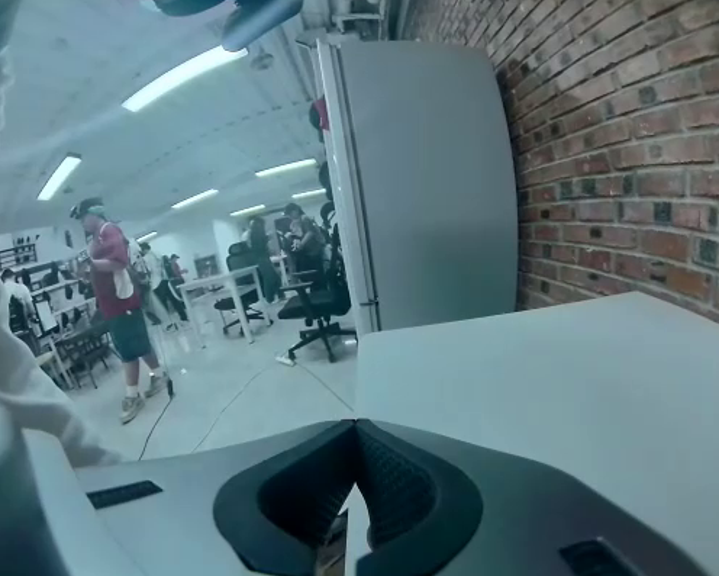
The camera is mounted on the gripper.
Input: Point (521, 325) and point (325, 363): distance in cm?
Output: 151.2 centimeters
Input: I'm trying to tell which is farther from the camera, point (238, 293) or point (521, 325).
Output: point (238, 293)
Input: What is the depth value of point (177, 418) in cm?
Output: 109.5 centimeters
Input: From this vantage point, how far off is point (403, 391) in cm?
Output: 20.1 centimeters
Input: Find the depth of point (325, 363). Use cm.
Output: 159.2 centimeters
Input: Give me the range from the camera to point (374, 369). Use cm.
Output: 23.8 centimeters
